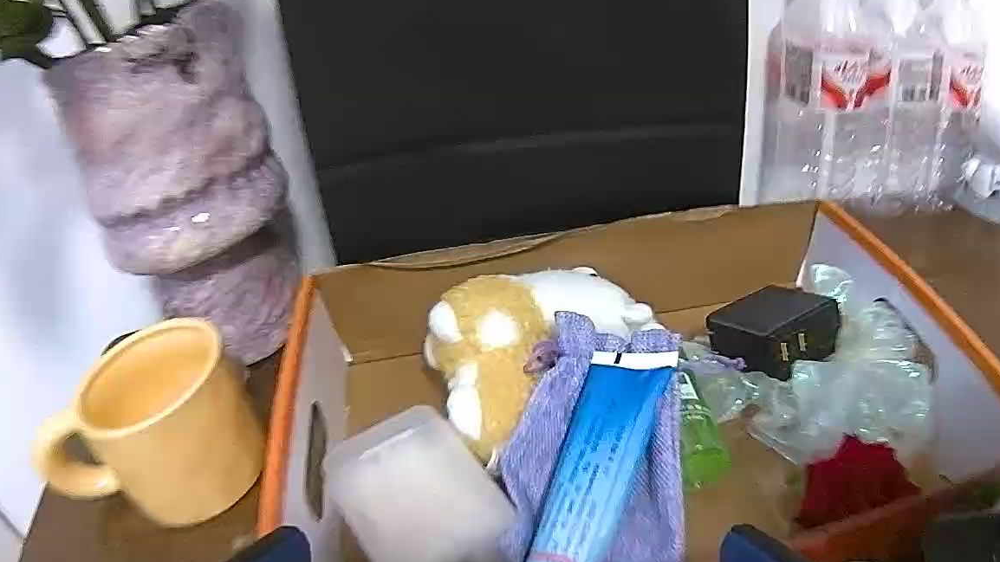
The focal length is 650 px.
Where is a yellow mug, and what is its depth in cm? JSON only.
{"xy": [165, 416], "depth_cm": 27.4}
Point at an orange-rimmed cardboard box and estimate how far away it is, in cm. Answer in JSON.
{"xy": [352, 369], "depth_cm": 39.1}
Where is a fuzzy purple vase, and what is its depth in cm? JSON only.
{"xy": [165, 122], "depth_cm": 29.3}
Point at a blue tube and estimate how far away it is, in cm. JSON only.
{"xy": [621, 392], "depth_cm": 30.3}
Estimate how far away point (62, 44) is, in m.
0.27
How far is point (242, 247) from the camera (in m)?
0.38
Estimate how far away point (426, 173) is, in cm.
34.8
